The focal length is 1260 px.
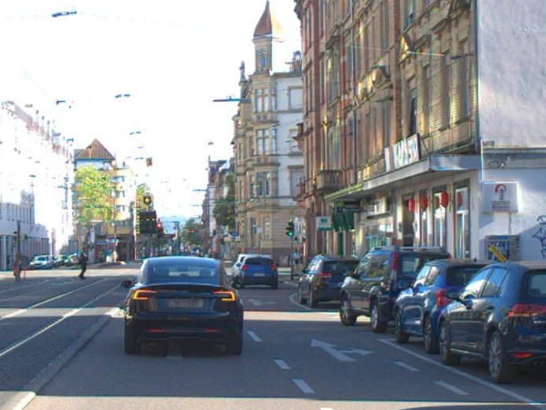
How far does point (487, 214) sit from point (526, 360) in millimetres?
20126

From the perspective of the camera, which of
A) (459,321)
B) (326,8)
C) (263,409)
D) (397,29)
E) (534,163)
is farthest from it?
(326,8)

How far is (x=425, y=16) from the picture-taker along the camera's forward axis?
42.6 metres

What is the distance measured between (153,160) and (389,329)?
113 ft

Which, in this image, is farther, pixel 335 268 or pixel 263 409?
pixel 335 268

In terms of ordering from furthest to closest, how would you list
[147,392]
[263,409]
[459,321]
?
[459,321]
[147,392]
[263,409]

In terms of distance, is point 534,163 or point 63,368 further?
point 534,163

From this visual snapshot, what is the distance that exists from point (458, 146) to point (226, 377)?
21893 mm

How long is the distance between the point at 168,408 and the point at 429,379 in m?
4.49

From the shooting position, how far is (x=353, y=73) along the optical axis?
5951cm

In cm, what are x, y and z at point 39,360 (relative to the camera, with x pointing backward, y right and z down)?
(-1749, -327, 207)

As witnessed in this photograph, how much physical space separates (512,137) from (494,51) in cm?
230

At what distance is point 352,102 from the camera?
60836 mm

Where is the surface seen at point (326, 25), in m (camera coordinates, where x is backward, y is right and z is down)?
(-70.92, 2.92, -9.53)

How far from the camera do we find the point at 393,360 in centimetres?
1901

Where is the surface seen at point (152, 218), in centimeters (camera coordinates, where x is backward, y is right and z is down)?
(-6379, -612, 66)

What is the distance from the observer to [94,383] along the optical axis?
15.1 metres

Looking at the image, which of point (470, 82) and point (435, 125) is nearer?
point (470, 82)

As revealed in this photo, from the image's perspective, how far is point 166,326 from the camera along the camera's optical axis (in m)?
18.2

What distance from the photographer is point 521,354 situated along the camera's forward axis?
15356 millimetres

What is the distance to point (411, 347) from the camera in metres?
21.4

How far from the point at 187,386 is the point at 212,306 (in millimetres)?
3598

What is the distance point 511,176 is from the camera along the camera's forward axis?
115ft
